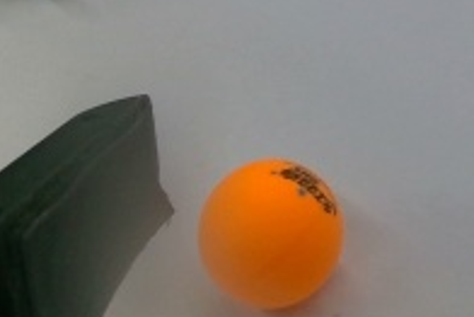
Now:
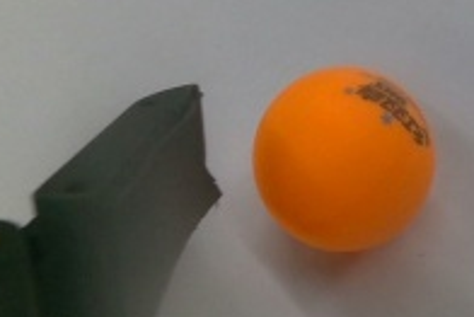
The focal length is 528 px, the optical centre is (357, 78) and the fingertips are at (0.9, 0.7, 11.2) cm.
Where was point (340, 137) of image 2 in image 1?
[265, 206]
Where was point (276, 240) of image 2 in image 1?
[213, 307]
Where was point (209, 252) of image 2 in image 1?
[151, 316]
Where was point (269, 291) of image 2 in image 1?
out of view
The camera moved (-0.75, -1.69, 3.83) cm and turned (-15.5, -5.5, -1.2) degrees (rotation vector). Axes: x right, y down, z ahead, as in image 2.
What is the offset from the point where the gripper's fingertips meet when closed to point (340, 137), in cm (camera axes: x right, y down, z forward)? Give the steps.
Match in image 1: (265, 206)
Lens distortion: small
With the camera's turn undone = (265, 206) rotated by (15.5, 5.5, 1.2) degrees = (318, 59)
Shift in y = 59 - 137 = -78 px
Pixels from centre = 59 - 78 = -19 px
Depth = (focal length × move down - pixels from centre × move ahead) / shift = (528 × (-1.69) - (-19) × 3.83) / (-78) = (-892.32 - (-72.77)) / (-78) = -819.55 / (-78) = 10.5 cm
Right of the camera = (x - centre x) × depth / focal length = (340 - 357) × 10.5 / 528 = -0.3 cm
Down from the camera = (y - centre y) × depth / focal length = (137 - 78) × 10.5 / 528 = 1.2 cm
Offset = (right, down, depth) - fingertips = (-0.3, 1.2, 10.5) - (0.9, 0.7, 11.2) = (-1.2, 0.5, -0.7) cm
Is that point where the fingertips would close? yes
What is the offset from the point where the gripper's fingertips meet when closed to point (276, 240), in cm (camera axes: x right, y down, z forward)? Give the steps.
Match in image 1: (213, 307)
Lens distortion: small
With the camera's turn undone = (213, 307) rotated by (15.5, 5.5, 1.2) degrees = (272, 147)
Shift in y = 147 - 240 = -93 px
Pixels from centre = 147 - 78 = 69 px
Depth = (focal length × move down - pixels from centre × move ahead) / shift = (528 × (-1.69) - 69 × 3.83) / (-93) = (-892.32 - 264.27) / (-93) = -1156.59 / (-93) = 12.4 cm
Right of the camera = (x - centre x) × depth / focal length = (276 - 357) × 12.4 / 528 = -1.9 cm
Down from the camera = (y - centre y) × depth / focal length = (240 - 78) × 12.4 / 528 = 3.8 cm
Offset = (right, down, depth) - fingertips = (-1.9, 3.8, 12.4) - (0.9, 0.7, 11.2) = (-2.8, 3.1, 1.2) cm
Is that point where the fingertips would close? no
